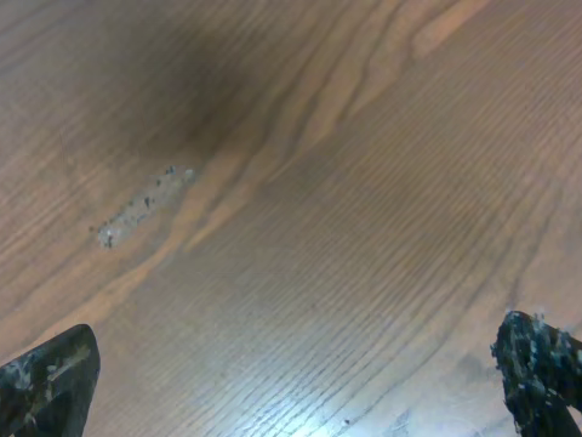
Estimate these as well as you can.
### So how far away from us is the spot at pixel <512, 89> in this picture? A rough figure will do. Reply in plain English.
The spot at pixel <512, 89> sits about 0.30 meters away.

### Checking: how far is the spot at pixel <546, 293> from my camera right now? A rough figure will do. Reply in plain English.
It's roughly 0.28 meters from the lens.

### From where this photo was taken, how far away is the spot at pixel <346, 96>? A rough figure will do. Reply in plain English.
Estimated at 0.29 meters.

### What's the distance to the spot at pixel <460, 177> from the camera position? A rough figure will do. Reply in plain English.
The depth is 0.29 meters.

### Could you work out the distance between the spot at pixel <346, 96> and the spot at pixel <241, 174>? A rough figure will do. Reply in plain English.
approx 0.10 meters

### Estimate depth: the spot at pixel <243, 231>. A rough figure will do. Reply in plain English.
Close to 0.28 meters.

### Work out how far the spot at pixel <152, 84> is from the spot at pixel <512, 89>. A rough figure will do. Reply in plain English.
The distance is about 0.27 meters.

